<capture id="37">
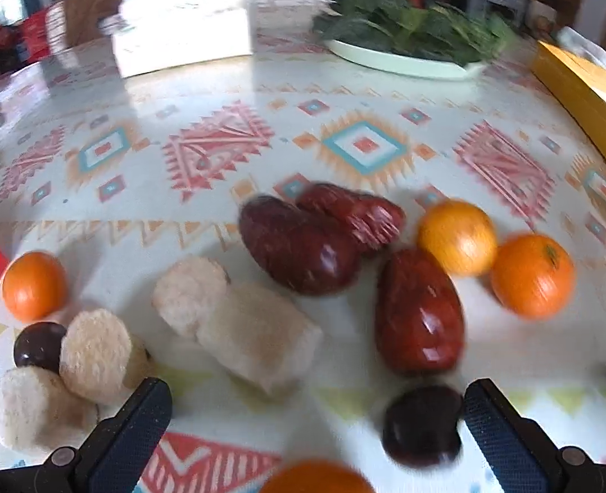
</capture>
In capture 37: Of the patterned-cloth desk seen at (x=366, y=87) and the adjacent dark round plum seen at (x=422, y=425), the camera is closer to the adjacent dark round plum.
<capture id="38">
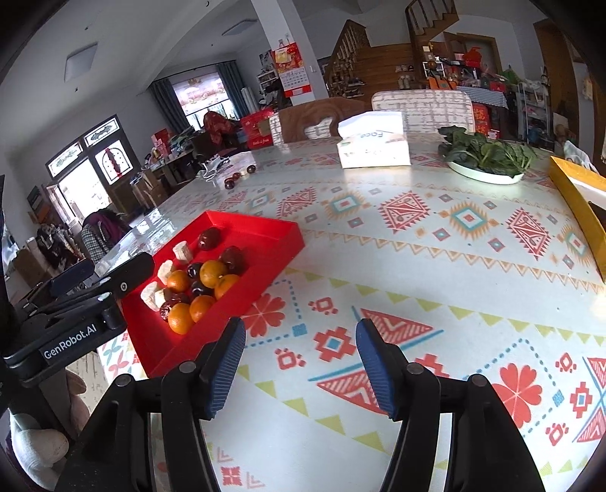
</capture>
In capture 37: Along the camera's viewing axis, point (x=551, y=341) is 11.6 centimetres out.
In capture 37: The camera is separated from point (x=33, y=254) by 12.1 centimetres.
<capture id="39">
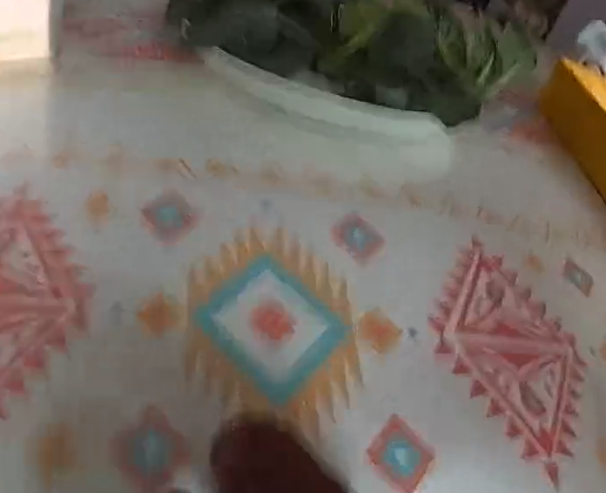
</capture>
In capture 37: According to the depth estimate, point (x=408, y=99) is 24.0 centimetres from the camera.
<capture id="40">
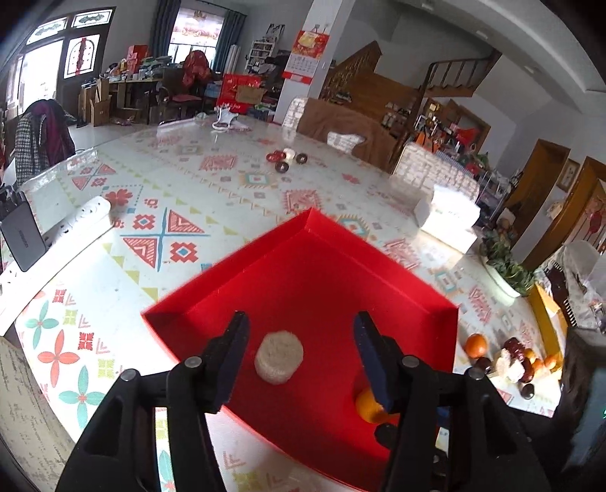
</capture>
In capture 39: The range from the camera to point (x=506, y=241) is 23.3 centimetres.
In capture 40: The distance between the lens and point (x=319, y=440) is 13.1 centimetres.
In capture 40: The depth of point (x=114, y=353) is 12.9 centimetres.
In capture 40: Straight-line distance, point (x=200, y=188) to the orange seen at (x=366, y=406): 34.4 centimetres.
